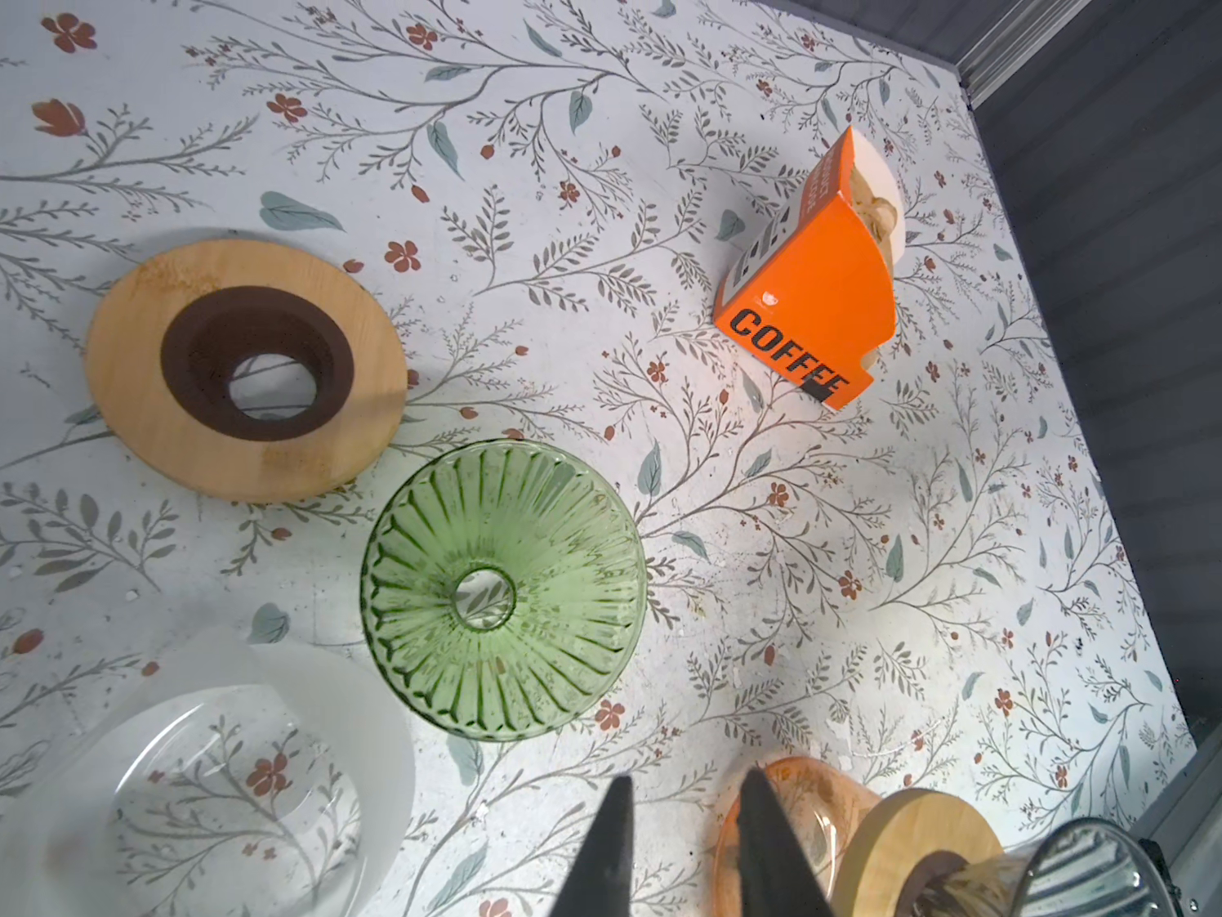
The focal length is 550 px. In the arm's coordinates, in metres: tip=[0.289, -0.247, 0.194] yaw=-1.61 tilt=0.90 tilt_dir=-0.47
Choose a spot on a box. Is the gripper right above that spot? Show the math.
Box: at (803, 304)
Where the gripper would land: (491, 735)
Gap right in the picture ≈ 0.143 m
Gap up in the picture ≈ 0.219 m
Picture right, in the arm's axes = (cos(yaw), sin(yaw)) = (cos(-1.61), sin(-1.61)) = (-0.039, -0.999)
Picture up, in the arm's axes = (-sin(yaw), cos(yaw)) = (0.999, -0.039)
Move = gap right * picture right + gap up * picture up = 0.143 * (-0.039, -0.999) + 0.219 * (0.999, -0.039) = (0.213, -0.151) m
Target = tip + move = (0.289, -0.247) + (0.213, -0.151) = (0.502, -0.398) m
Length of the move = sqrt(0.213^2 + (-0.151)^2) = 0.261 m
Lined up (within 0.02 m)? 0.261 >= 0.02, so no
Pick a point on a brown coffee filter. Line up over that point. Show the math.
Brown coffee filter: at (225, 301)
Where the gripper would land: (491, 735)
Gap right in the picture ≈ -0.120 m
Gap up in the picture ≈ 0.151 m
Picture right, in the arm's axes = (cos(yaw), sin(yaw)) = (cos(-1.61), sin(-1.61)) = (-0.039, -0.999)
Picture up, in the arm's axes = (-sin(yaw), cos(yaw)) = (0.999, -0.039)
Move = gap right * picture right + gap up * picture up = -0.120 * (-0.039, -0.999) + 0.151 * (0.999, -0.039) = (0.156, 0.114) m
Target = tip + move = (0.289, -0.247) + (0.156, 0.114) = (0.445, -0.133) m
Length of the move = sqrt(0.156^2 + 0.114^2) = 0.193 m
Lined up before the move (within 0.02 m)? 0.193 >= 0.02, so no
